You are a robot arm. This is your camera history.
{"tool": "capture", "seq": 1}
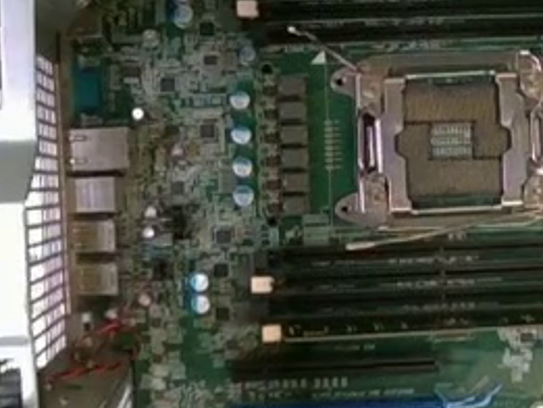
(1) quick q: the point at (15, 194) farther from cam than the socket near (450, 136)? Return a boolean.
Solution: False
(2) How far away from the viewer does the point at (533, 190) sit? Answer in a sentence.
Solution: The point at (533, 190) lies at roughly 35.7 centimetres from the camera.
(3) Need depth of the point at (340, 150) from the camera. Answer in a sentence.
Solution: The point at (340, 150) has a depth from the camera of 35.7 centimetres.
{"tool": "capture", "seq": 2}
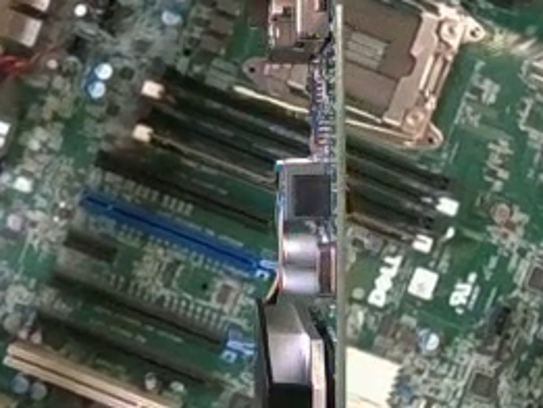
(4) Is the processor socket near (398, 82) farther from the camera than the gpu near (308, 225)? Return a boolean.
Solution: True
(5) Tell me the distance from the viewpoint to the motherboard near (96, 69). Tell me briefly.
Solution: The motherboard near (96, 69) sits 38.4 centimetres from the camera.
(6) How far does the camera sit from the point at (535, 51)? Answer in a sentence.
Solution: The distance from the camera to the point at (535, 51) is 40.1 centimetres.
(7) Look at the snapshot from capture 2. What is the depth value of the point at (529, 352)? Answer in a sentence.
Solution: The camera sees the point at (529, 352) at a depth of 40.3 centimetres.
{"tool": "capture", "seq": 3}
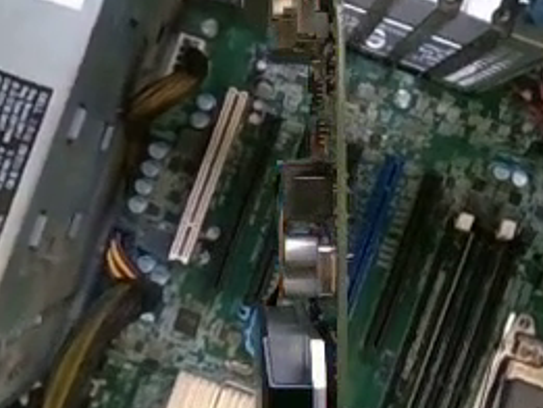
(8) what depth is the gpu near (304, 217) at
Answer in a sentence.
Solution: The photo places the gpu near (304, 217) at a depth of 16.9 centimetres.
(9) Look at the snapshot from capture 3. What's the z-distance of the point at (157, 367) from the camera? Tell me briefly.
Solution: The point at (157, 367) is at a depth of 39.4 centimetres.
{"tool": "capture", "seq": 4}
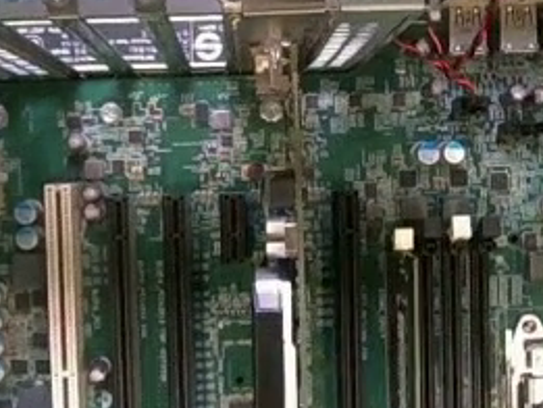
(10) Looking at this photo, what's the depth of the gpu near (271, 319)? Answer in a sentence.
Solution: As far as I can tell, the gpu near (271, 319) is 23.0 centimetres from the camera.
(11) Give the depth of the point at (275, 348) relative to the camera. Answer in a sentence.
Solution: Seen from the camera, the point at (275, 348) lies at a depth of 23.0 centimetres.
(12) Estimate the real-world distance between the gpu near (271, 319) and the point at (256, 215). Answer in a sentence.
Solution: The real-world distance between the gpu near (271, 319) and the point at (256, 215) is approximately 7.4 centimetres.
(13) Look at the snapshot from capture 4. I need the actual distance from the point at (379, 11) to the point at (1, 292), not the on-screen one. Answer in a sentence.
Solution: A straight line from the point at (379, 11) to the point at (1, 292) would be 17.4 centimetres long.
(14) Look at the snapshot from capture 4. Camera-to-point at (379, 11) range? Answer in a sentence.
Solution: Measured from the camera, the point at (379, 11) is 19.2 centimetres away.
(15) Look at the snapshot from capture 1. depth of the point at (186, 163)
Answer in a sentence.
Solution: The distance between the lens and the point at (186, 163) is 35.4 centimetres.
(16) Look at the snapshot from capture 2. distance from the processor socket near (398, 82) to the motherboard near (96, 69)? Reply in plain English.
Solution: Straight-line distance, the processor socket near (398, 82) to the motherboard near (96, 69): 14.3 centimetres.
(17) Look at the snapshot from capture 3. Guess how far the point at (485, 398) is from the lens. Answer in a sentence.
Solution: The estimated depth of the point at (485, 398) from the camera is 40.0 centimetres.
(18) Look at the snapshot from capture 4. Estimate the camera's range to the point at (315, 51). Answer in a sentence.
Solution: Along the camera's viewing axis, the point at (315, 51) is 24.8 centimetres out.
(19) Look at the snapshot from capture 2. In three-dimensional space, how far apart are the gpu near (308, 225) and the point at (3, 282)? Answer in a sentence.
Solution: The gpu near (308, 225) and the point at (3, 282) sit about 26.2 centimetres from each other.
